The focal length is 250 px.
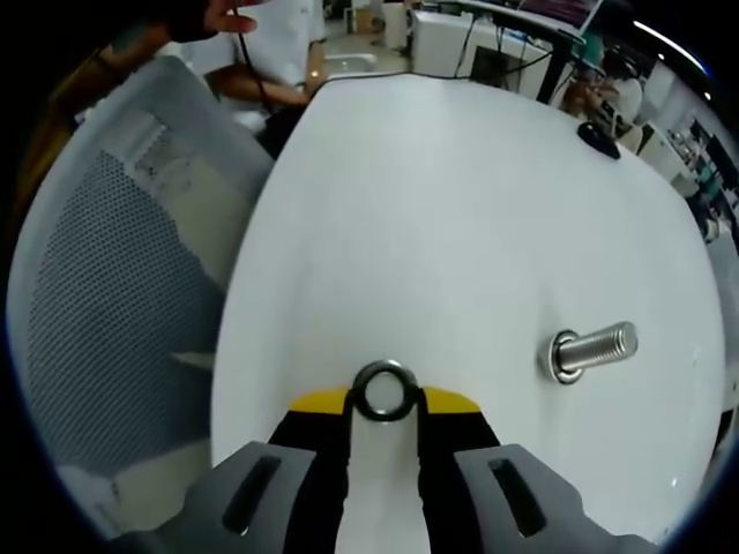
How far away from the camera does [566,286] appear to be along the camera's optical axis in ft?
0.47

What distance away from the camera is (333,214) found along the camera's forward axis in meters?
0.17

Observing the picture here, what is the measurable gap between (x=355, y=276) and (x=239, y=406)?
10.9cm

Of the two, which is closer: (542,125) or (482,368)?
(482,368)

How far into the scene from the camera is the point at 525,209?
17.0cm

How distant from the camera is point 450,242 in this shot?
6.18 inches

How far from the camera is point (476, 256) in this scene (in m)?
0.15

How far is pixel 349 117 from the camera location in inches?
8.80

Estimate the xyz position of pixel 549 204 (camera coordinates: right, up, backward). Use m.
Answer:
(0.154, 0.070, -0.174)

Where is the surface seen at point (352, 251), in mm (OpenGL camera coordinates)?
(-16, 20, -155)

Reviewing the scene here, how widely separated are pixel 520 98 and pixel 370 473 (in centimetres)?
51.2

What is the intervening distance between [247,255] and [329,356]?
9.3 centimetres

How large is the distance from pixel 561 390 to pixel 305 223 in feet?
0.69

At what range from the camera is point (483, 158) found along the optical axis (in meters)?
0.19

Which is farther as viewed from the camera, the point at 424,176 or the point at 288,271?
the point at 424,176

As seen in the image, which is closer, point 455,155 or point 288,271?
point 288,271

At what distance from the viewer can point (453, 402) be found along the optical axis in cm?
8.5

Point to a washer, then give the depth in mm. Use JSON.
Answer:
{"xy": [385, 390], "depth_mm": 122}
